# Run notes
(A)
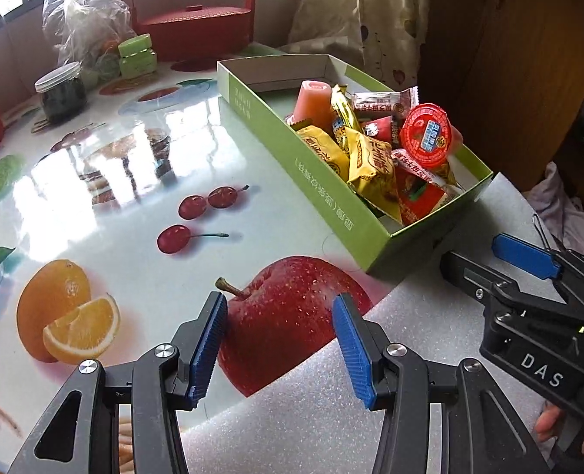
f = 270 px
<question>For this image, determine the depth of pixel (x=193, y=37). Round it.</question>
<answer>0.31 m</answer>
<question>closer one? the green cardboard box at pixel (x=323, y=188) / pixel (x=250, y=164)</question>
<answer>the green cardboard box at pixel (x=323, y=188)</answer>
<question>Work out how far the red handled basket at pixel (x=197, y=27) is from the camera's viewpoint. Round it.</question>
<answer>0.30 m</answer>
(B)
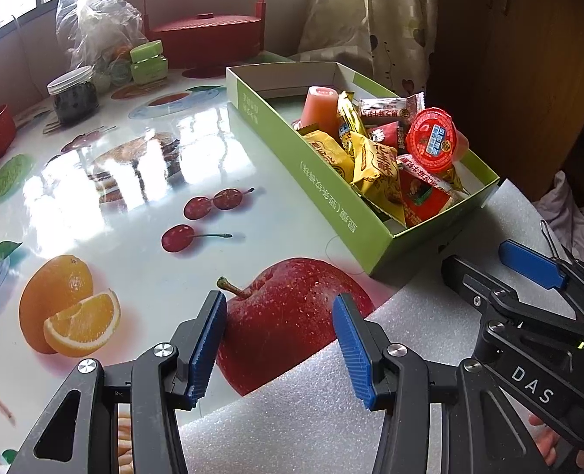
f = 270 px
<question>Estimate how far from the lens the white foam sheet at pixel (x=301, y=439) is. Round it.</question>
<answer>0.08 m</answer>
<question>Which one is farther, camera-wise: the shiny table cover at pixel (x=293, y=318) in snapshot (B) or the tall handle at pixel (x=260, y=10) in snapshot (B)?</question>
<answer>the tall handle</answer>
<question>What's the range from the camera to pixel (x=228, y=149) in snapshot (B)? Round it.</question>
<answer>0.20 m</answer>
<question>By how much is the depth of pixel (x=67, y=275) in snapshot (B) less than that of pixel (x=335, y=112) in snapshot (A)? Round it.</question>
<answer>0.08 m</answer>
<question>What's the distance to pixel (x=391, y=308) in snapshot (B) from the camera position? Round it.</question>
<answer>0.13 m</answer>
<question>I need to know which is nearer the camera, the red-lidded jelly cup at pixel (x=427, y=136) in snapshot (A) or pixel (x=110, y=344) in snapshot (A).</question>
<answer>pixel (x=110, y=344) in snapshot (A)</answer>
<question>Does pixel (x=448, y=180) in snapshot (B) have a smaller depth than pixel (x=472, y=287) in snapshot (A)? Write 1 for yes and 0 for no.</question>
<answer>0</answer>
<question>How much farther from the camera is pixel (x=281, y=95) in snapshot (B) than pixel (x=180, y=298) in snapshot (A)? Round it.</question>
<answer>0.15 m</answer>
